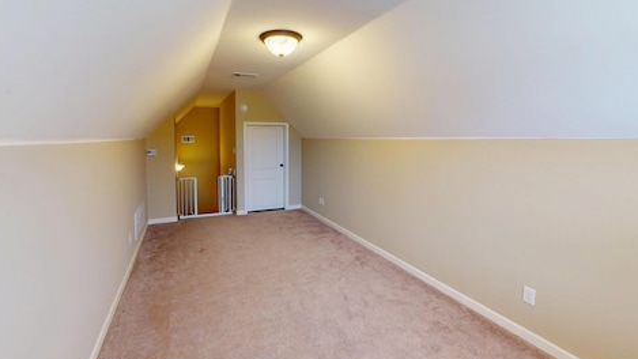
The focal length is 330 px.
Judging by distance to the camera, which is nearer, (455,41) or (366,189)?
(455,41)

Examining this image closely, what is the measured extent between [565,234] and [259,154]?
15.3 ft

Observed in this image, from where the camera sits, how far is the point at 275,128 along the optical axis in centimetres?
605

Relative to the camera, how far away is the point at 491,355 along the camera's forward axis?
7.60ft

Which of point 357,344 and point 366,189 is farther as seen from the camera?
point 366,189

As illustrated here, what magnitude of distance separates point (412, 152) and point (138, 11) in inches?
113

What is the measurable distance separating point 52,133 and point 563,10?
237 cm

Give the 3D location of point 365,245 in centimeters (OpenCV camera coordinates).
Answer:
(57, 83, 437)

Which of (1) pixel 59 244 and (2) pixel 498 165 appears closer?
(1) pixel 59 244

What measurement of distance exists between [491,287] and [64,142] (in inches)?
121

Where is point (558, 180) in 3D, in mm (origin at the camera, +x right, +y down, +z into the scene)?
(1539, -11, 2245)

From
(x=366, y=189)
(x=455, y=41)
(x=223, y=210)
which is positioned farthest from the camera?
(x=223, y=210)

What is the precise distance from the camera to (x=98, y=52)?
1.10 m

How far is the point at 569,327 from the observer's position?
226 centimetres

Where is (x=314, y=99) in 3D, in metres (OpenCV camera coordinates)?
(-0.07, -1.06, 4.20)

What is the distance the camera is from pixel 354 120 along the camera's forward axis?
12.9 feet

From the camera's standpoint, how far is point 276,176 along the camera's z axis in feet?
20.2

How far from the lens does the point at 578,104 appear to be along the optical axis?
1886 mm

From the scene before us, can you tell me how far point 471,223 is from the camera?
2884 millimetres

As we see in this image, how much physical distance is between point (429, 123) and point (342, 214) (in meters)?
2.31

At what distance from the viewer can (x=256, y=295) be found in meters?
2.99

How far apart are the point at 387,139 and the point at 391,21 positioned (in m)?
1.79

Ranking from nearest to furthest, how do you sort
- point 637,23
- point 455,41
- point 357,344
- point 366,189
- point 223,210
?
point 637,23 < point 455,41 < point 357,344 < point 366,189 < point 223,210
